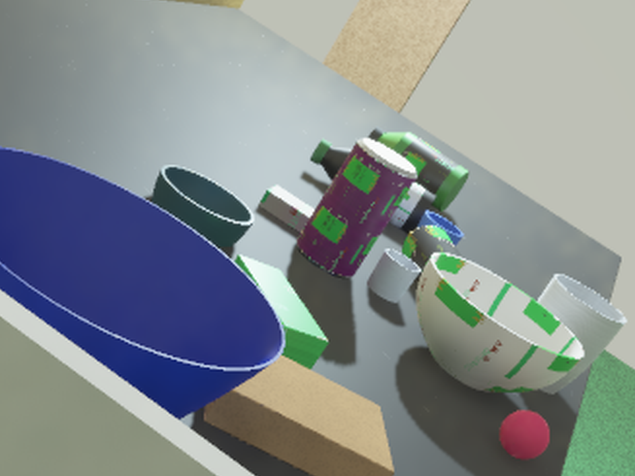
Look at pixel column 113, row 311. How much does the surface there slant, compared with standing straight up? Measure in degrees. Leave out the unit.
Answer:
28
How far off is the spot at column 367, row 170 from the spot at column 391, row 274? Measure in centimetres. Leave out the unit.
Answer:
11.4
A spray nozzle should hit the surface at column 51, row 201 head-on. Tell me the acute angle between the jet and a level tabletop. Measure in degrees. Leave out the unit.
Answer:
24
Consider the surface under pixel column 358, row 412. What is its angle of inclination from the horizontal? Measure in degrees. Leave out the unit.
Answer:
0
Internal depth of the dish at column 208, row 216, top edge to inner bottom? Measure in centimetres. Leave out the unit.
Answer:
2.1
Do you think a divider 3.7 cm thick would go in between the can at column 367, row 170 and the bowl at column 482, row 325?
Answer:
yes
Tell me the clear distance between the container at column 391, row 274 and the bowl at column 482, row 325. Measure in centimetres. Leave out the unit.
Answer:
3.3
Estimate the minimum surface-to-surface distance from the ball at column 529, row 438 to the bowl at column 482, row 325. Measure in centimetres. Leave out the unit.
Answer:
4.7
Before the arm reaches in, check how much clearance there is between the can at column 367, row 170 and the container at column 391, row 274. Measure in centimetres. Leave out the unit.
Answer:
1.6
